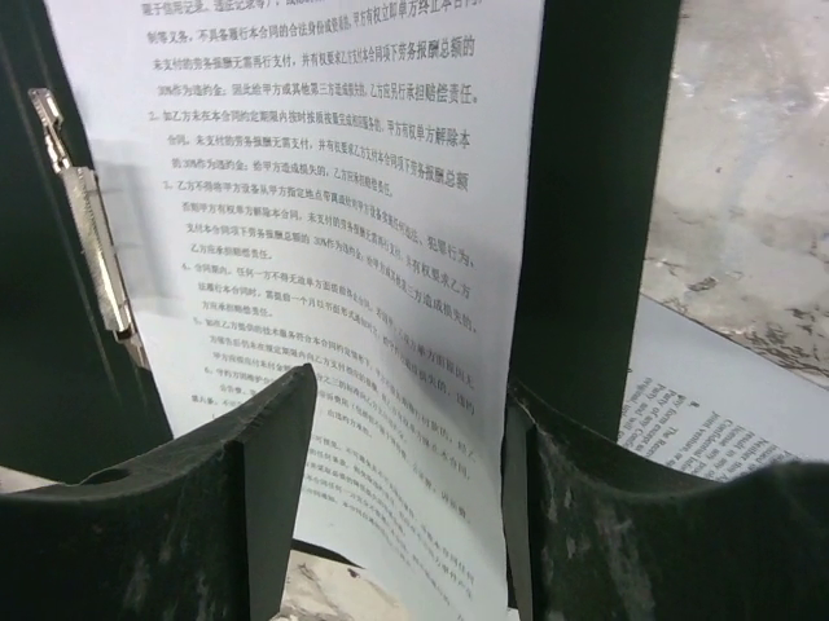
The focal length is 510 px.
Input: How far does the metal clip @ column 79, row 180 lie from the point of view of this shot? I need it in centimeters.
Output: 20.7 centimetres
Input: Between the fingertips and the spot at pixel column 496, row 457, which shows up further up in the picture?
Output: The fingertips
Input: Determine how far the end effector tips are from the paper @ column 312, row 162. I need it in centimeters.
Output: 8.8 centimetres
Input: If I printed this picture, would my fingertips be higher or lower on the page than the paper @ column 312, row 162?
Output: Lower
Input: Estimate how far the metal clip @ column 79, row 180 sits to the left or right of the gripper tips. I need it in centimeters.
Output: Left by 13.3 centimetres
